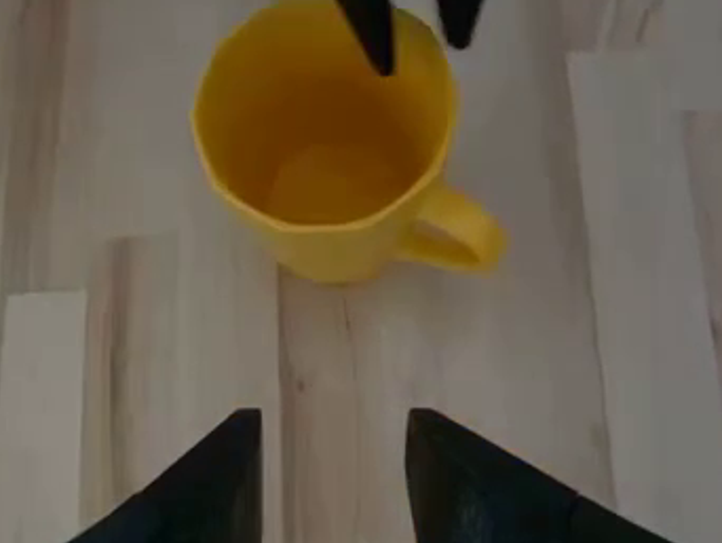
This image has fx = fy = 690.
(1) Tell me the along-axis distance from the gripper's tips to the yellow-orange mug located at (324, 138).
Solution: About 218 mm.
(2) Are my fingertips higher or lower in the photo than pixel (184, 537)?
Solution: Higher.
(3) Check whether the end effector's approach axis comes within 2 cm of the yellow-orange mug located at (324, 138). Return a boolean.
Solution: False
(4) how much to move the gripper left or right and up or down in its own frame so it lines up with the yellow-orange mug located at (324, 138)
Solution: Right: 7 mm / up: 31 mm.
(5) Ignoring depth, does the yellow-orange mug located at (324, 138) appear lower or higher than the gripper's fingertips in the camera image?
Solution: Higher.
